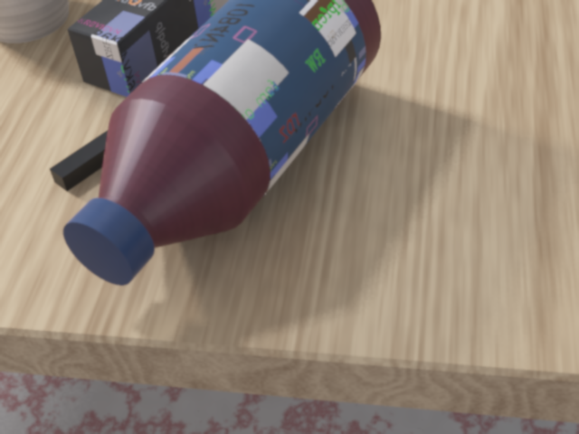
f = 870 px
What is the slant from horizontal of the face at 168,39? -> 90 deg
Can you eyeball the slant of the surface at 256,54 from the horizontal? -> 26 deg
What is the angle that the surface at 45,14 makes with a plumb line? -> 13 deg
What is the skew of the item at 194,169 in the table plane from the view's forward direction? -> 35 deg
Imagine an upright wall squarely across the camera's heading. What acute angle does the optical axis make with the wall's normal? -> 46 deg
